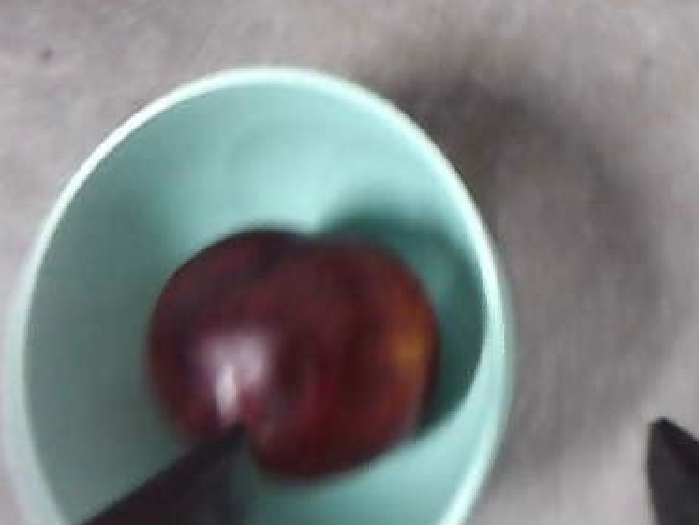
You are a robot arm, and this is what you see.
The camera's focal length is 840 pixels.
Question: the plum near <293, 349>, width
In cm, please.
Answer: ~6.6 cm

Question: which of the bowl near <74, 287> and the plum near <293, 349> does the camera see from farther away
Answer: the bowl

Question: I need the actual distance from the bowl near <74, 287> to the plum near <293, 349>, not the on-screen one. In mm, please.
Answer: ~65 mm

